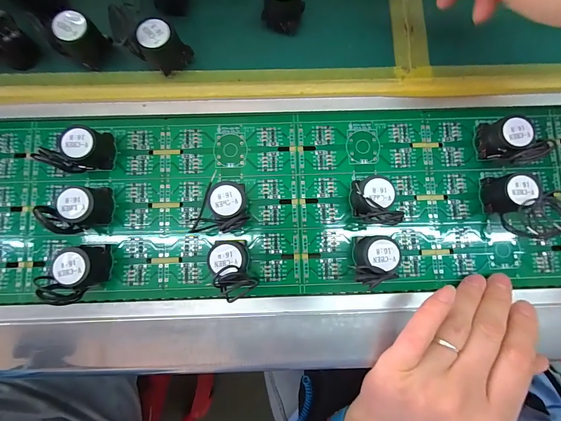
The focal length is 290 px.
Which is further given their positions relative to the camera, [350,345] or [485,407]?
[350,345]

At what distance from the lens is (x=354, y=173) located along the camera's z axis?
8.68 inches

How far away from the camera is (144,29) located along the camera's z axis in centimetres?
18.6

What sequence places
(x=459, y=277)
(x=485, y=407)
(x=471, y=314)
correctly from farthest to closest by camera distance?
(x=459, y=277) > (x=471, y=314) > (x=485, y=407)

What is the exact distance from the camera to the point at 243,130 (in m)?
0.22

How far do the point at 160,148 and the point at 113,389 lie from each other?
0.38m

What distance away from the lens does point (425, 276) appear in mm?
212

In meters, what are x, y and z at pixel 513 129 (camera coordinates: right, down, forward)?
(0.157, -0.055, 0.199)

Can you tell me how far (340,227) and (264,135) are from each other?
0.09 metres

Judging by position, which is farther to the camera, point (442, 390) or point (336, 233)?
point (336, 233)

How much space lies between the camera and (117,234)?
8.43 inches

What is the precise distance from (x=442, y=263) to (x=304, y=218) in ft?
0.34

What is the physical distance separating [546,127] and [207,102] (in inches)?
10.25

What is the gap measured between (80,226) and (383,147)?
22.5 centimetres

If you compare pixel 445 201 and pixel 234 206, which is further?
pixel 445 201

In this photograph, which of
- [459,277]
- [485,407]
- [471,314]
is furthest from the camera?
[459,277]

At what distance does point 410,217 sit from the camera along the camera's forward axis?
21.7 centimetres

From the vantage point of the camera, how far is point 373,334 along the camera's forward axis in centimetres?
19.9

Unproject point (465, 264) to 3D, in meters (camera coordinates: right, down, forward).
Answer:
(0.134, 0.039, 0.213)

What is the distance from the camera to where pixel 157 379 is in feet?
1.63

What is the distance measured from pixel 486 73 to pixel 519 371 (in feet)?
0.65

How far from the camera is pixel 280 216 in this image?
0.712 ft

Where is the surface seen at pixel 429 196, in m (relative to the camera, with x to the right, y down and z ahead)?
(0.111, -0.010, 0.220)
